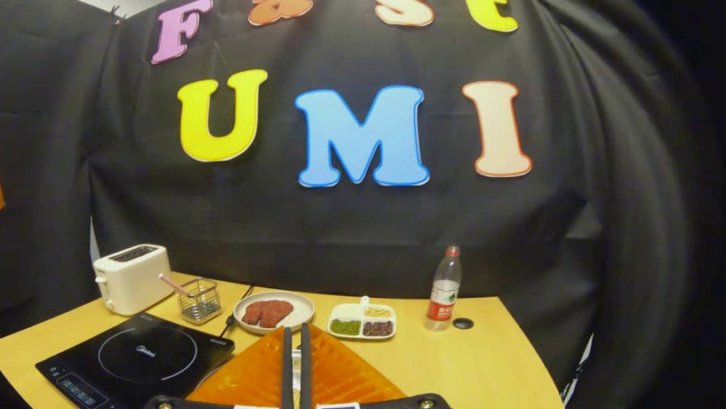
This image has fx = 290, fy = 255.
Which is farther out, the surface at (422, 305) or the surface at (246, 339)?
surface at (422, 305)
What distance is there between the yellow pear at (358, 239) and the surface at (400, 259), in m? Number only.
not in view
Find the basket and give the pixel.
(201, 300)
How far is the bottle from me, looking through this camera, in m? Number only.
0.599
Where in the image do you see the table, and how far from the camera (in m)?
(476, 390), 0.385 m
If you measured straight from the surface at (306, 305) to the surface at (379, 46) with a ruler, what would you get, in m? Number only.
0.855
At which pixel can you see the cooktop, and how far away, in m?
(136, 364), 0.293 m
